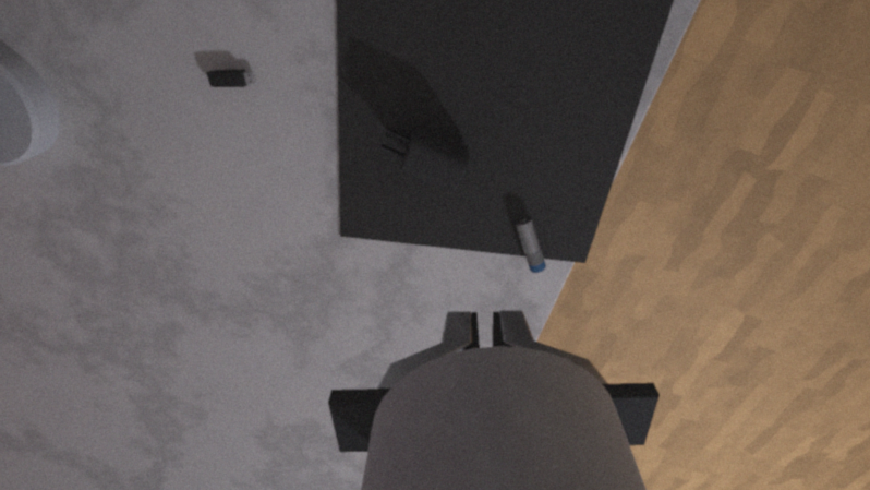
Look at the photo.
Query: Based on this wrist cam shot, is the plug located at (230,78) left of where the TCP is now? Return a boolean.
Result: true
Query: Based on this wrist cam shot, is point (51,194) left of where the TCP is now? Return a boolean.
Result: true
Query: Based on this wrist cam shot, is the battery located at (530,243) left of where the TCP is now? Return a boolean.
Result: false
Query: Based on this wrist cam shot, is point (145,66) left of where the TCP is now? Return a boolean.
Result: true
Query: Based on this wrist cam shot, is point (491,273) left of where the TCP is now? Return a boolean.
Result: false
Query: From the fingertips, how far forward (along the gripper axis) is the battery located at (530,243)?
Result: 18 cm
